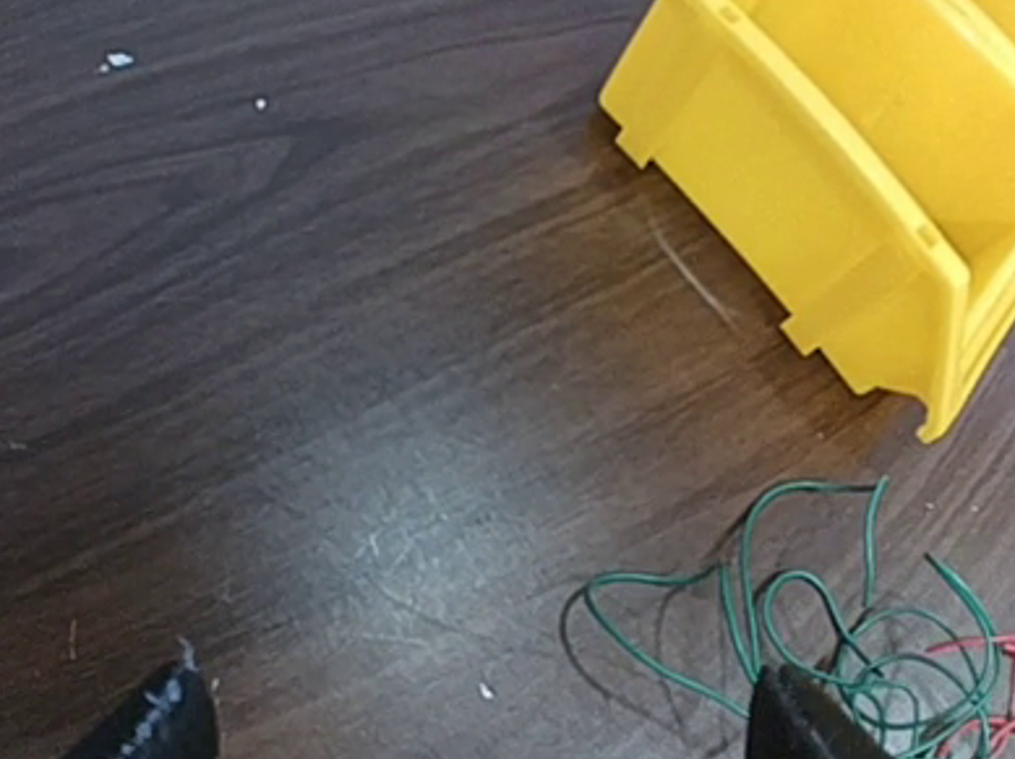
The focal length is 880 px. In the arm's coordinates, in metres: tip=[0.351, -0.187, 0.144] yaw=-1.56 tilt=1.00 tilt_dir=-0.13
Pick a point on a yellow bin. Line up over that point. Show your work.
Yellow bin: pixel (885, 71)
Spot straight below the gripper: (367, 733)
Offset right in the picture ≈ 0.187 m
Offset up in the picture ≈ 0.235 m
Picture right, in the arm's axes = (cos(yaw), sin(yaw)) = (cos(-1.56), sin(-1.56)) = (0.011, -1.000)
Picture up, in the arm's axes = (-sin(yaw), cos(yaw)) = (1.000, 0.011)
Move = offset right * picture right + offset up * picture up = 0.187 * (0.011, -1.000) + 0.235 * (1.000, 0.011) = (0.237, -0.184) m
Target = tip + move = (0.351, -0.187) + (0.237, -0.184) = (0.588, -0.371) m
Distance to move = sqrt(0.237^2 + (-0.184)^2) = 0.300 m
Lined up already (within 0.02 m)? 0.300 >= 0.02, so no
